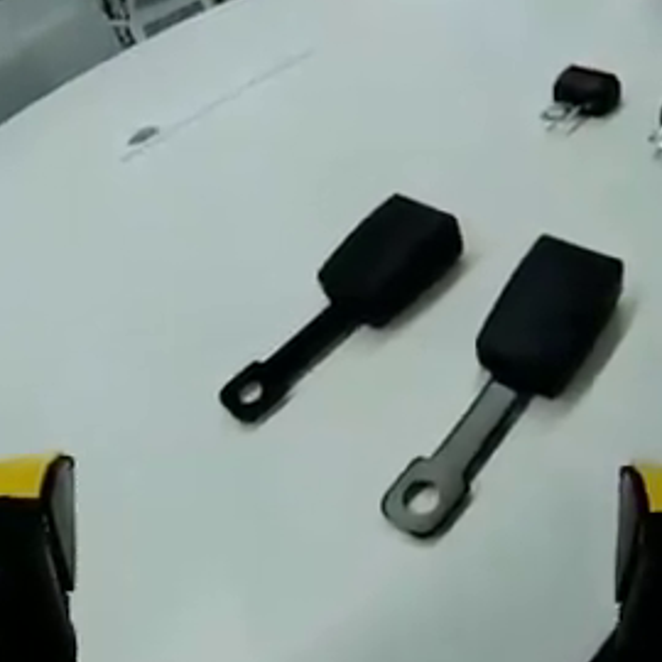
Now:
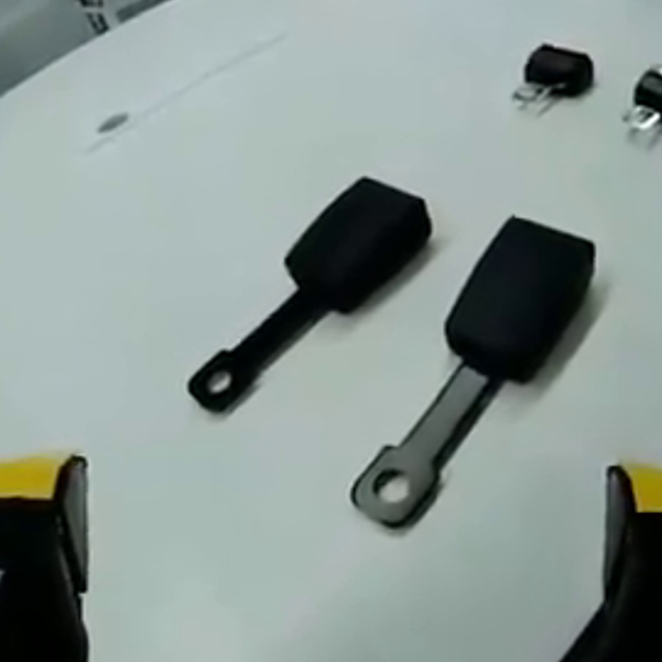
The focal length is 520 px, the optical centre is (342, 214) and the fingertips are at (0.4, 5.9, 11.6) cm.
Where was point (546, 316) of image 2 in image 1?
[575, 332]
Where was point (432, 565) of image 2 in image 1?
[460, 574]
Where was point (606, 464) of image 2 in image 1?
[620, 465]
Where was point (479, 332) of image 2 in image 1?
[509, 347]
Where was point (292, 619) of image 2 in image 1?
[319, 628]
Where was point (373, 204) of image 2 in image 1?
[405, 221]
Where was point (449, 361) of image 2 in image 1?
[480, 376]
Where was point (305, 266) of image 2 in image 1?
[337, 281]
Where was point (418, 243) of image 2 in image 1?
[449, 260]
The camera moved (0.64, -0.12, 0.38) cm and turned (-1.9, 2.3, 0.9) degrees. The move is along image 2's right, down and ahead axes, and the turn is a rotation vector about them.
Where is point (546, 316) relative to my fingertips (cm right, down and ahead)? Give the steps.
In image 1: (575, 332)
Lens distortion: too large to triangulate
Estimated depth ≈ 20.8 cm
Right of the camera ≈ 8.7 cm
Down from the camera ≈ 4.4 cm
From the fingertips = (right, down, depth) - fingertips = (8.7, 4.4, 20.8) - (0.4, 5.9, 11.6) = (8.3, -1.5, 9.2) cm
If I closed now, would that point be between the fingertips? no
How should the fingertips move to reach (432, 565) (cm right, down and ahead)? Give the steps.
In image 1: (460, 574)
Lens distortion: too large to triangulate
Estimated depth ≈ 16.3 cm
Right of the camera ≈ 3.4 cm
Down from the camera ≈ 13.3 cm
From the fingertips = (right, down, depth) - fingertips = (3.4, 13.3, 16.3) - (0.4, 5.9, 11.6) = (3.0, 7.4, 4.7) cm
If I closed now, would that point be between the fingertips? no
